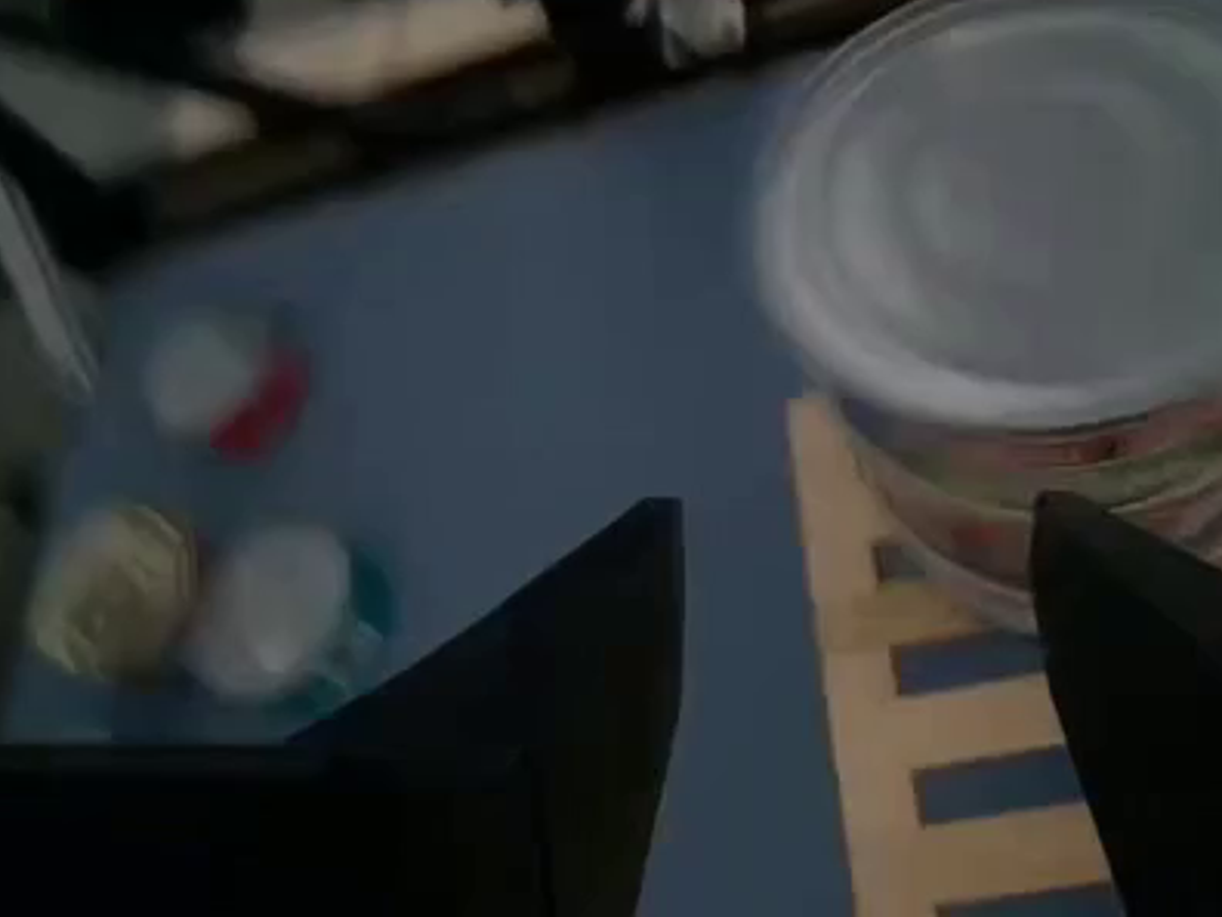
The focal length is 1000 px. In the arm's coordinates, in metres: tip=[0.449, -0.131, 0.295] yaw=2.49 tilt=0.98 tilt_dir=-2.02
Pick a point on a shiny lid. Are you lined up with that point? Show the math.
Shiny lid: pixel (1050, 233)
Going straight down, the gripper lands at: (987, 781)
Gap right in the image: about 0.028 m
Gap up in the image: about 0.054 m
Image right, in the arm's axes = (cos(yaw), sin(yaw)) = (cos(2.49), sin(2.49)) = (-0.795, 0.606)
Image up, in the arm's axes = (-sin(yaw), cos(yaw)) = (-0.606, -0.795)
Move = gap right * image right + gap up * image up = 0.028 * (-0.795, 0.606) + 0.054 * (-0.606, -0.795) = (-0.055, -0.026) m
Goal = tip + move = (0.449, -0.131) + (-0.055, -0.026) = (0.394, -0.157) m
Distance to move = sqrt((-0.055)^2 + (-0.026)^2) = 0.061 m
Lined up (within 0.02 m)? 0.061 >= 0.02, so no
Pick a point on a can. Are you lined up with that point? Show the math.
Can: pixel (291, 628)
Going straight down, the gripper lands at: (987, 781)
Gap right in the image: about -0.301 m
Gap up in the image: about 0.103 m
Image right, in the arm's axes = (cos(yaw), sin(yaw)) = (cos(2.49), sin(2.49)) = (-0.795, 0.606)
Image up, in the arm's axes = (-sin(yaw), cos(yaw)) = (-0.606, -0.795)
Move = gap right * image right + gap up * image up = -0.301 * (-0.795, 0.606) + 0.103 * (-0.606, -0.795) = (0.177, -0.264) m
Goal = tip + move = (0.449, -0.131) + (0.177, -0.264) = (0.626, -0.395) m
Distance to move = sqrt(0.177^2 + (-0.264)^2) = 0.318 m
Lined up (within 0.02 m)? 0.318 >= 0.02, so no
